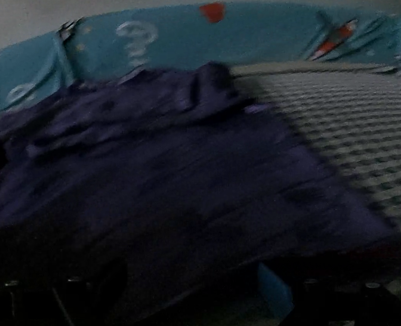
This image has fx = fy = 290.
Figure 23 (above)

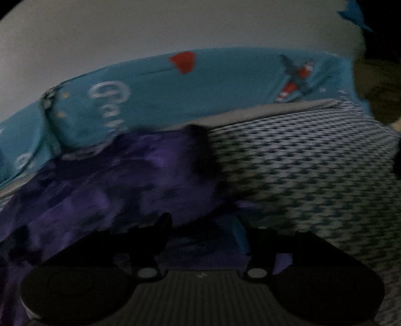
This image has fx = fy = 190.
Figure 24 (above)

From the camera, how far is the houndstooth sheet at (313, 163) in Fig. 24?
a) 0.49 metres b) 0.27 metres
b)
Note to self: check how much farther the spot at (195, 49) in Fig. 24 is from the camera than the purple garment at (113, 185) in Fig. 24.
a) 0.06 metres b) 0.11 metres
b)
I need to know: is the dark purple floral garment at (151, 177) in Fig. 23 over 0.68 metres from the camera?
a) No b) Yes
a)
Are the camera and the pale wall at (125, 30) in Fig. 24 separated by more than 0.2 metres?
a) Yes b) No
a)
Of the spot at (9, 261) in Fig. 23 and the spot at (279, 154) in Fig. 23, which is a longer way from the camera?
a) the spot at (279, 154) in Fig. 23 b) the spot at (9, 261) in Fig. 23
a)
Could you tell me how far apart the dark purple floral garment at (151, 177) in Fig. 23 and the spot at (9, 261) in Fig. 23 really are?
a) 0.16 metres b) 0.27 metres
a)
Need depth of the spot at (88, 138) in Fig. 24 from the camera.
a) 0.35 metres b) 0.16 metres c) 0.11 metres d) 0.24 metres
a)
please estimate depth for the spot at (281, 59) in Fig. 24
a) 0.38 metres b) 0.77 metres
a)
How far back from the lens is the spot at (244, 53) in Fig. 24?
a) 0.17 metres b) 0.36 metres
b)
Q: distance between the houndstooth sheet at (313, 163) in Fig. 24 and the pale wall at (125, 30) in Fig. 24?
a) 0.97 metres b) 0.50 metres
b)
